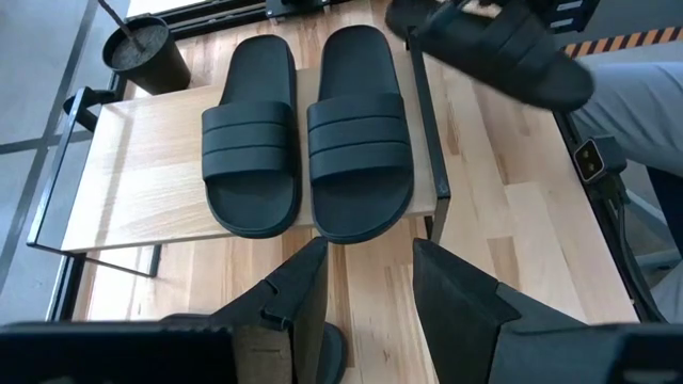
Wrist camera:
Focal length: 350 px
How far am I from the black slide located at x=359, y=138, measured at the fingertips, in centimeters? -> That's about 20 cm.
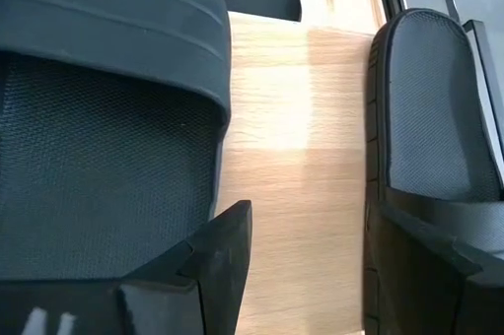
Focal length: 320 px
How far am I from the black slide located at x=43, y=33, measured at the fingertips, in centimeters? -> That's about 11 cm.
